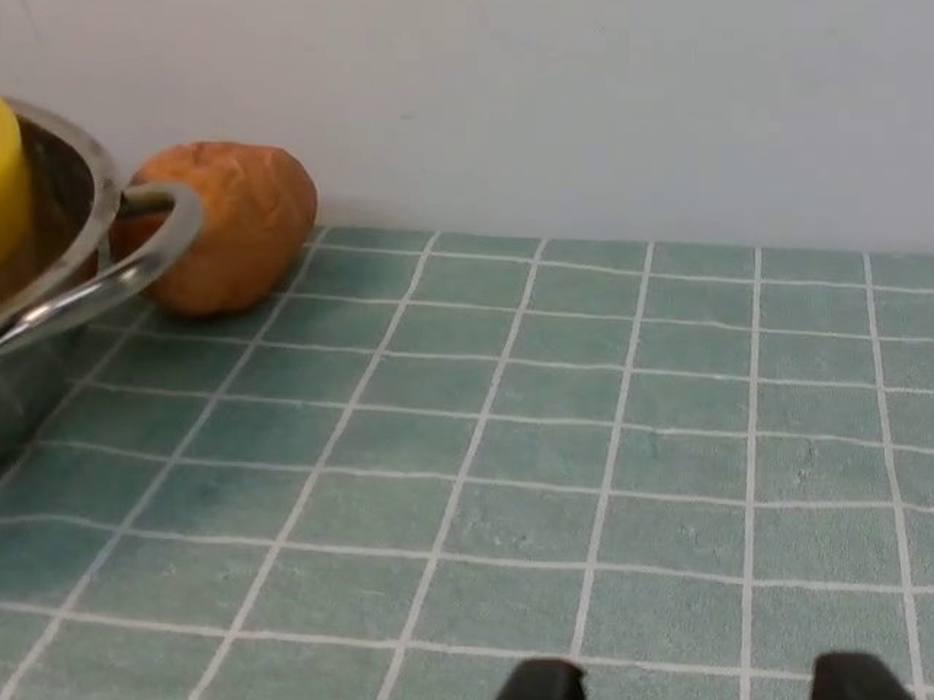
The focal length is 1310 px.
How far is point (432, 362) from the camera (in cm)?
44.9
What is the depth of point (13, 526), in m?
0.372
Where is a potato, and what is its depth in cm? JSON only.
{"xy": [252, 182], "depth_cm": 45.3}
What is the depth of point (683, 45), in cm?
48.7
